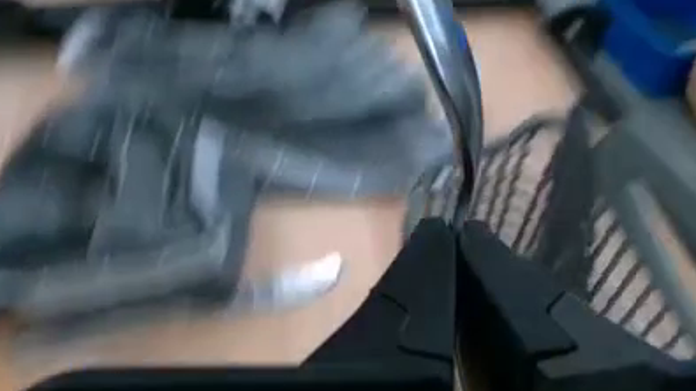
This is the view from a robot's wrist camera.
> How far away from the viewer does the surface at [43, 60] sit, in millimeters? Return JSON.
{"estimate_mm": 581}
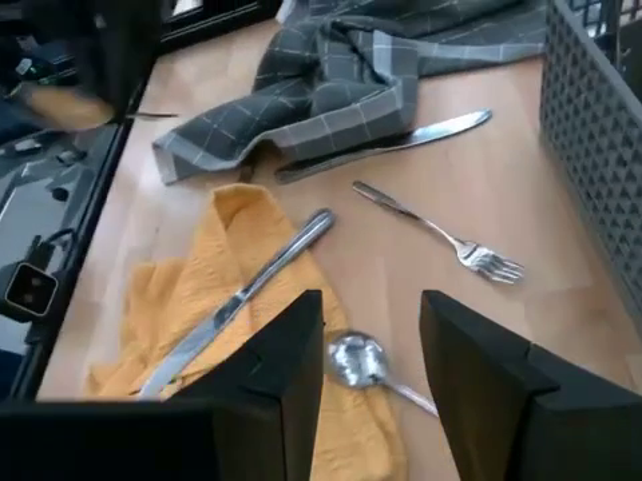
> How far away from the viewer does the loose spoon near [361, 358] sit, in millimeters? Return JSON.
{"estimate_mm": 304}
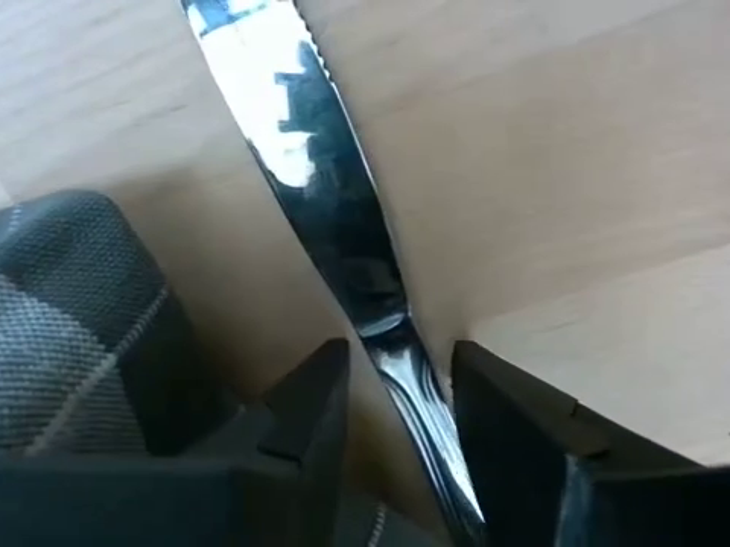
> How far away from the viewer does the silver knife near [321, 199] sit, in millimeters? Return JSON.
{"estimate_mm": 92}
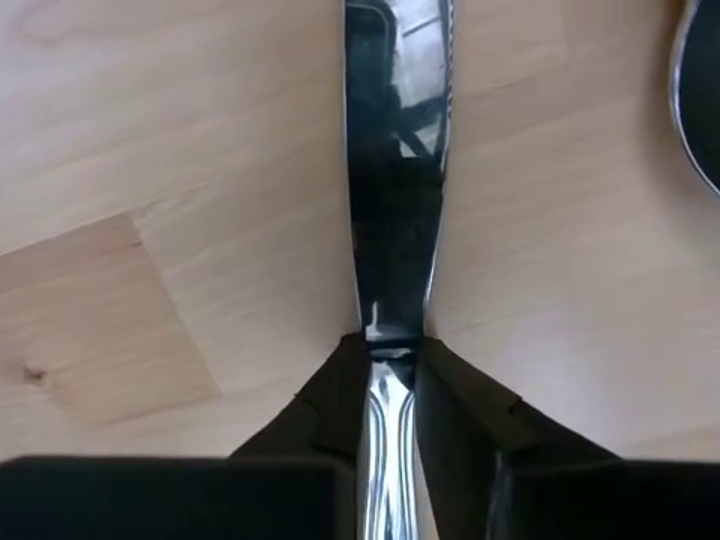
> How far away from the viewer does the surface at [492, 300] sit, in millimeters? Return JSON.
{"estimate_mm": 104}
